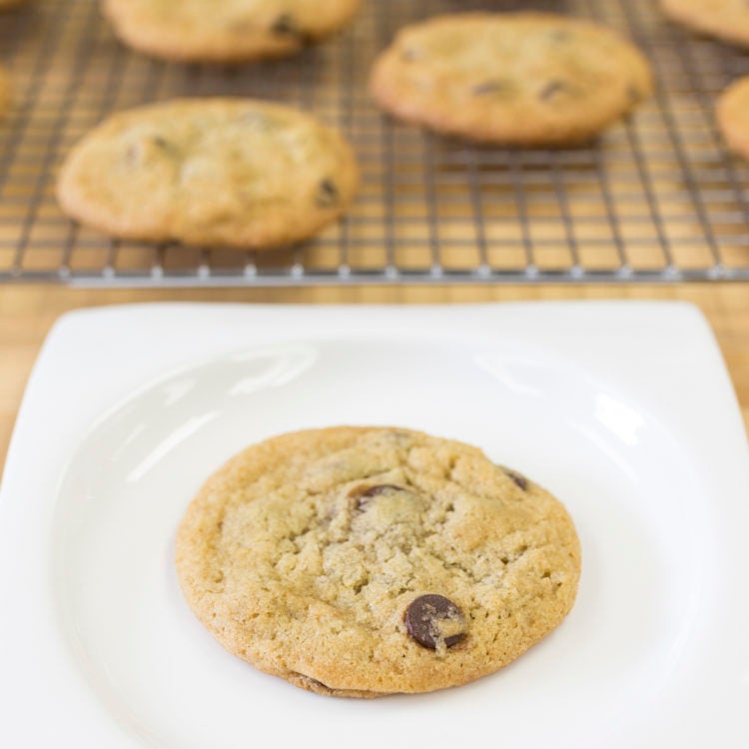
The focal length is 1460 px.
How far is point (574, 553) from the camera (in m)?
0.272
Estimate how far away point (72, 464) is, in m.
0.287
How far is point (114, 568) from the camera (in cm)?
27.4
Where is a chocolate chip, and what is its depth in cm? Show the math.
Location: (434, 621)
Edges: (405, 609), (464, 633)
Size in the image = sqrt((464 - 405)^2 + (633 - 609)^2) = 64 px
True size: about 1.1 cm
Distance = focal length * true size / size in the image = 1460 * 1.1 / 64 = 25.1 cm
